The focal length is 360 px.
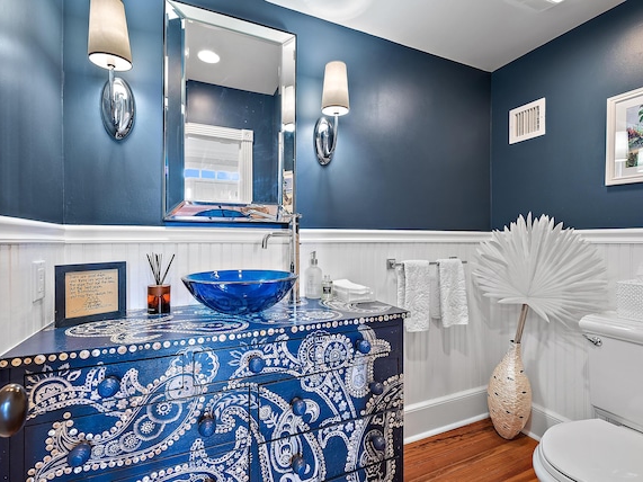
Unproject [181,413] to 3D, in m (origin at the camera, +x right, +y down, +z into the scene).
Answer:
(-0.42, 0.52, 1.09)

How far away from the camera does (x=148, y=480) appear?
1056mm

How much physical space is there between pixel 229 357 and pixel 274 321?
0.21 m

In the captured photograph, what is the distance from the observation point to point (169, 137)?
1.54 meters

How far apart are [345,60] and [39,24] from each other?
4.38 feet

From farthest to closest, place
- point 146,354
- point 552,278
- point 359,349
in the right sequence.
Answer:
point 552,278
point 359,349
point 146,354

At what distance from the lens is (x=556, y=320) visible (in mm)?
2046

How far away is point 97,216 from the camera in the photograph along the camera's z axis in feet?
4.73

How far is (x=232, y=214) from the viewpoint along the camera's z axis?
1.67 metres

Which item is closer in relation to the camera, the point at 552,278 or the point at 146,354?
the point at 146,354

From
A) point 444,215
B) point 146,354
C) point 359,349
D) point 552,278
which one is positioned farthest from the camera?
point 444,215

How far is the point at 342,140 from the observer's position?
194cm

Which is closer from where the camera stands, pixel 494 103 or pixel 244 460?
pixel 244 460

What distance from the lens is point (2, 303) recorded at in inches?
36.0

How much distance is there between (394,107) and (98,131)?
4.97 ft

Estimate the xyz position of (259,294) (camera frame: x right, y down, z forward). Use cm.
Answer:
(-22, 19, 130)

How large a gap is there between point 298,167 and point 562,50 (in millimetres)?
1637

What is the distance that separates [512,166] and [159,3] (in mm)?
2124

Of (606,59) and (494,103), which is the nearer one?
(606,59)

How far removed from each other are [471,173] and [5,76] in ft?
7.57

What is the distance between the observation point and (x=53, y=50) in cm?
129

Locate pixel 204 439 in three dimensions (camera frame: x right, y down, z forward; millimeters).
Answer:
(-365, 619, 1124)

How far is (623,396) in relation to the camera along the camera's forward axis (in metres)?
1.50
